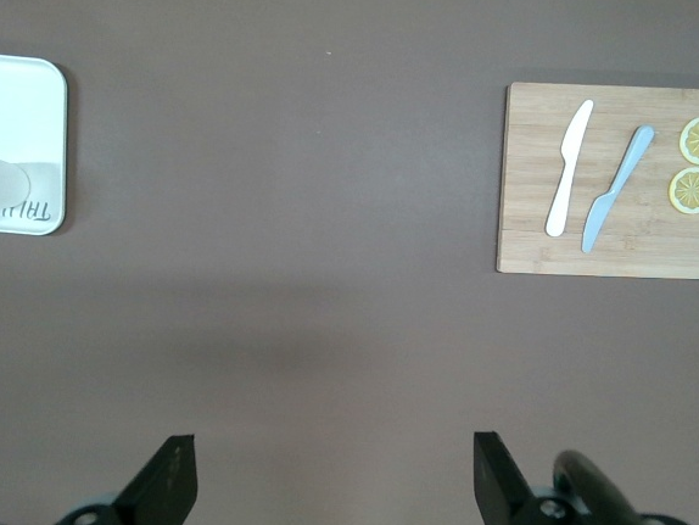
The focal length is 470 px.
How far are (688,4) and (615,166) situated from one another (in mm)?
221

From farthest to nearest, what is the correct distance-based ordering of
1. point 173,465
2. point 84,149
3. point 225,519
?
point 225,519, point 84,149, point 173,465

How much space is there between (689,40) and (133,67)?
2.322 ft

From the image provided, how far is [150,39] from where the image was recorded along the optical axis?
1.984ft

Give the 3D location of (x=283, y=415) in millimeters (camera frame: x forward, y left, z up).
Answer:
(645, 90, -210)

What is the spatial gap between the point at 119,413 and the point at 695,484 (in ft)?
2.65

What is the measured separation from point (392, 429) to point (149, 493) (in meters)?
0.56

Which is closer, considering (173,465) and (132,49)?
(173,465)

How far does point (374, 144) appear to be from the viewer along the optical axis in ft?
1.99

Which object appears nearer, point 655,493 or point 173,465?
point 173,465

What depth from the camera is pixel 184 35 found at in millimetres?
603

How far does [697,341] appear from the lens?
0.62 m

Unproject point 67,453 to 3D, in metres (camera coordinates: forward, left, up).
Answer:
(0.661, 0.393, -0.267)

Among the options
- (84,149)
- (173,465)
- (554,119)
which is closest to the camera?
(173,465)

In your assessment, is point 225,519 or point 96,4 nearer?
point 96,4

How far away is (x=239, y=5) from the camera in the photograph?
23.50 inches

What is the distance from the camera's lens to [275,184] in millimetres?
616

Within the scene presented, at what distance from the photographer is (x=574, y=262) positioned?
596mm

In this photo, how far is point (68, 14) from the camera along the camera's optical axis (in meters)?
0.60

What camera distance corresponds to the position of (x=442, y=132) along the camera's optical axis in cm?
60.3

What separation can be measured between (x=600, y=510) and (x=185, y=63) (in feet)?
2.12

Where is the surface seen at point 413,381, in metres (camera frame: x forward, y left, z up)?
(0.634, -0.087, -0.162)

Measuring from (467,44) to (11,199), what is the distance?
0.61 metres
